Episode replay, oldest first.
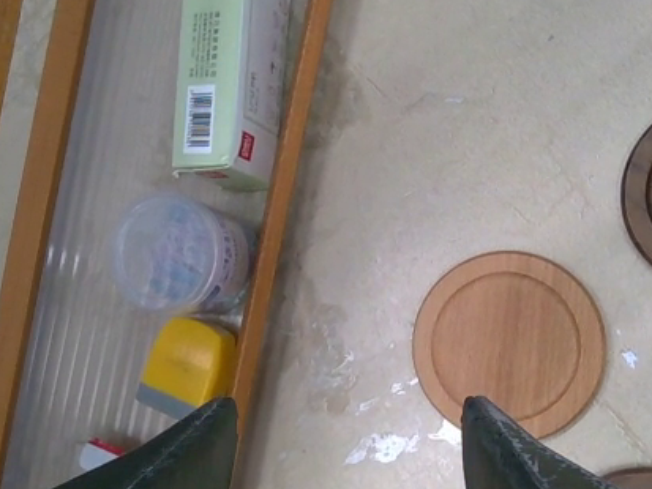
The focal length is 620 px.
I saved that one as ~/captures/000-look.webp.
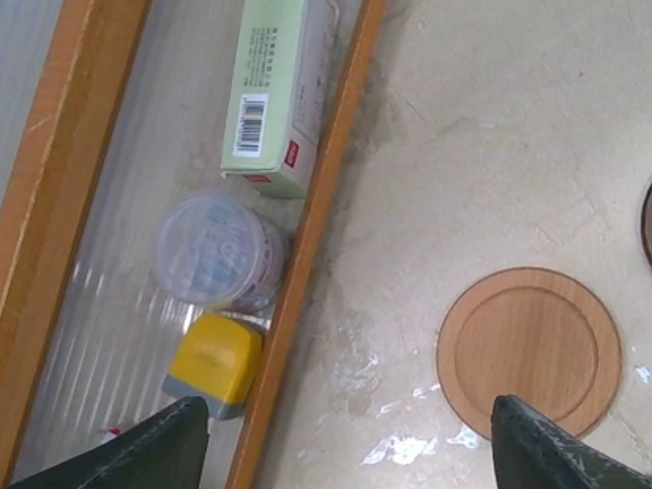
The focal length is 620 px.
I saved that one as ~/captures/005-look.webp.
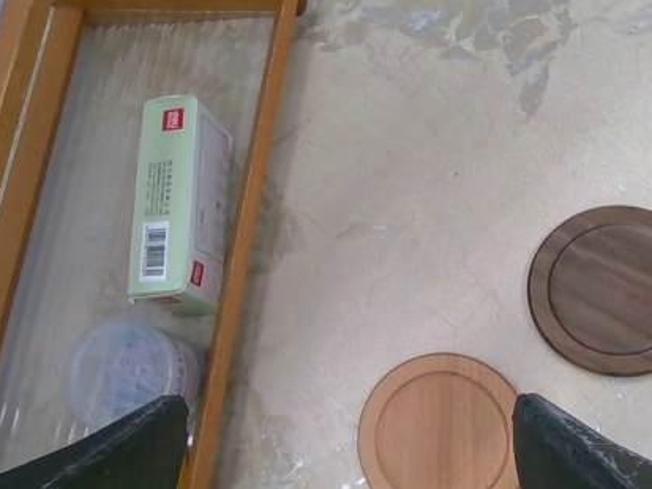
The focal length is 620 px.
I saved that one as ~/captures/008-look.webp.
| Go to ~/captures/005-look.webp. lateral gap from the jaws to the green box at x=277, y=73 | 0.043 m to the left |
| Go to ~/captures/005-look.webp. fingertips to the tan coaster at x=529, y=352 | 0.176 m |
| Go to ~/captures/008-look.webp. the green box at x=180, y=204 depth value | 0.326 m |
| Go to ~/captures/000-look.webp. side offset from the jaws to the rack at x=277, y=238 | 0.044 m to the left |
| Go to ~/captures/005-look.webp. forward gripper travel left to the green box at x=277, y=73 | 0.212 m |
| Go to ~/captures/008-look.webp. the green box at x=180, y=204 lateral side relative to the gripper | left |
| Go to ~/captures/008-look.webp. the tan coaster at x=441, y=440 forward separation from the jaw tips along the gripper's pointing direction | 0.080 m |
